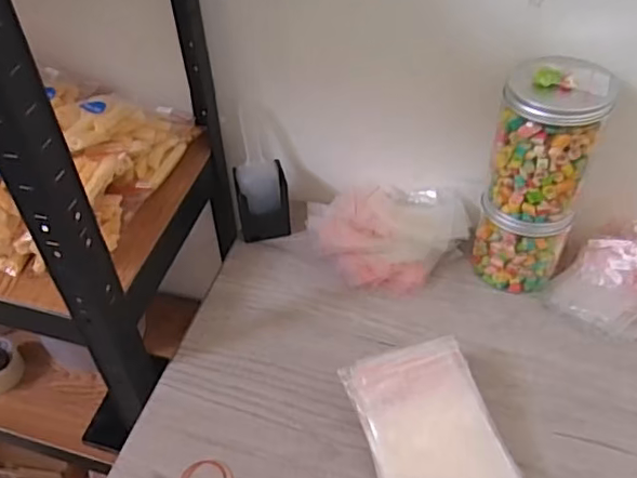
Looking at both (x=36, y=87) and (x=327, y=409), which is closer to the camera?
(x=36, y=87)

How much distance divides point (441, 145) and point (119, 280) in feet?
1.318

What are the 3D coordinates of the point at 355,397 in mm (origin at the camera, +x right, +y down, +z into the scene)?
(33, 148, 575)

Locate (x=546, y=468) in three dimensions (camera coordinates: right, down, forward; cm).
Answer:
(20.1, 20.5, 56.7)

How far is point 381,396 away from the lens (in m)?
0.569

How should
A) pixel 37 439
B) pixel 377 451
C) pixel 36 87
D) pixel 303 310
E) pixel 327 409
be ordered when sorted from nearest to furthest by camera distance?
pixel 36 87
pixel 377 451
pixel 327 409
pixel 303 310
pixel 37 439

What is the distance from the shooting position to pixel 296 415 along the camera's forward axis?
60.7 cm

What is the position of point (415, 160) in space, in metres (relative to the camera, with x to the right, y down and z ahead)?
(0.115, -0.094, 0.752)

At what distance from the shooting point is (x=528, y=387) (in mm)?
624

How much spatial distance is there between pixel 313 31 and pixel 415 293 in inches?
12.57

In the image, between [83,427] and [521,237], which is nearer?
[521,237]

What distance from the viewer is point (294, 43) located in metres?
0.703

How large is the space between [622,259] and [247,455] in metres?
0.424

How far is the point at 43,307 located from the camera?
0.585m

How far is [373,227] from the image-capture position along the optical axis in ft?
2.356

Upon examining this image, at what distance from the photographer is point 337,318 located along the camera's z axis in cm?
69.3

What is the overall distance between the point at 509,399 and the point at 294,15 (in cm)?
46.5

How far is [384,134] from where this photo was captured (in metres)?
0.749

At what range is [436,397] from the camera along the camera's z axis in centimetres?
56.3

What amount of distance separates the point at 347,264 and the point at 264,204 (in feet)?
0.432

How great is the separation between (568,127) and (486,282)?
0.216 meters

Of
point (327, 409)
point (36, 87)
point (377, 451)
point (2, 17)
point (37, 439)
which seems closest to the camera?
point (2, 17)

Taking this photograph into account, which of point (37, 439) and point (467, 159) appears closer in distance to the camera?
point (467, 159)
